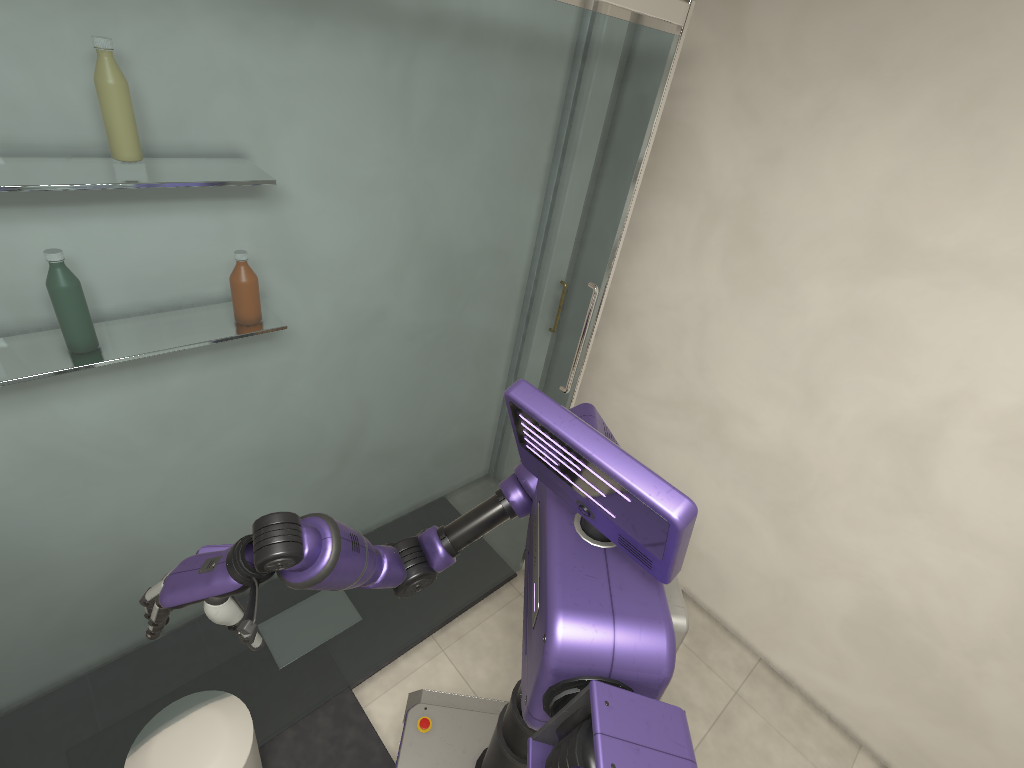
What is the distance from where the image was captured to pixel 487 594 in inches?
94.77

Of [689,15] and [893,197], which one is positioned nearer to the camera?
[689,15]

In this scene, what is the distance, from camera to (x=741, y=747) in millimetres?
2063

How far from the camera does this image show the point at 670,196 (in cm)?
212.3

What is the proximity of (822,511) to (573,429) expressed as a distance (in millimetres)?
1731

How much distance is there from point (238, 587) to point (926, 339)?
6.516 ft

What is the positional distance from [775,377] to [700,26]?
1308 millimetres

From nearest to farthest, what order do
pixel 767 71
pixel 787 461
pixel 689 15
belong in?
pixel 689 15 < pixel 767 71 < pixel 787 461

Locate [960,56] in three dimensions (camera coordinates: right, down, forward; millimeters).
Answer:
(1213, -886, 1411)

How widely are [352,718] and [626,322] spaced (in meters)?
1.953

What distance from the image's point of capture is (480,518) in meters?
1.319

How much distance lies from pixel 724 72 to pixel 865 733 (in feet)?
8.651

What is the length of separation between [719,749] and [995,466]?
4.679 ft

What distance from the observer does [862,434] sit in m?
1.837

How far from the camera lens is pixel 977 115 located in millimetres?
1417

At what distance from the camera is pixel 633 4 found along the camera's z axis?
1.183 m

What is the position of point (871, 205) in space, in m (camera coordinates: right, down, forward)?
(1.132, -0.562, 1.642)

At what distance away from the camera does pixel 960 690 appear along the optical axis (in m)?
1.827

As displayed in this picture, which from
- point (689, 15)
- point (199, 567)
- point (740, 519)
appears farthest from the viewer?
point (740, 519)

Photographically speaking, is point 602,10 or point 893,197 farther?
point 602,10

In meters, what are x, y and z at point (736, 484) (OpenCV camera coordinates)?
(0.970, 0.434, 2.254)

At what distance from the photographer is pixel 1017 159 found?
138.4 centimetres

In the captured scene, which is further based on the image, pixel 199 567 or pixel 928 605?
pixel 928 605
